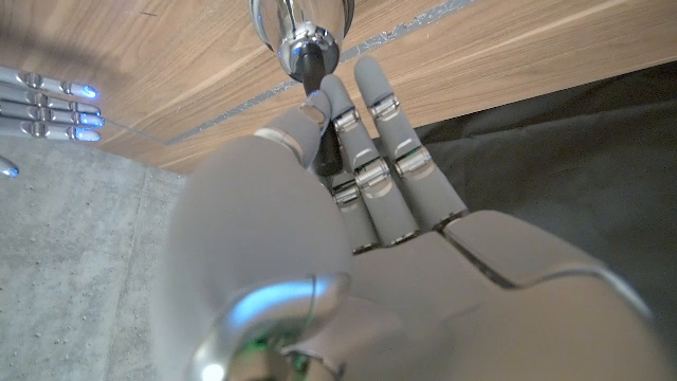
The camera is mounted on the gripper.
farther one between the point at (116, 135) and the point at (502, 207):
the point at (116, 135)
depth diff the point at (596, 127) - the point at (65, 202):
-9.5 inches
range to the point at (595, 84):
17.0 inches
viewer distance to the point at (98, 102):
19.4 inches
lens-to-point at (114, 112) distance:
20.7 inches
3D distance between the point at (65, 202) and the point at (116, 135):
8.9 inches
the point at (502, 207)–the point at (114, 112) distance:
32.7 inches
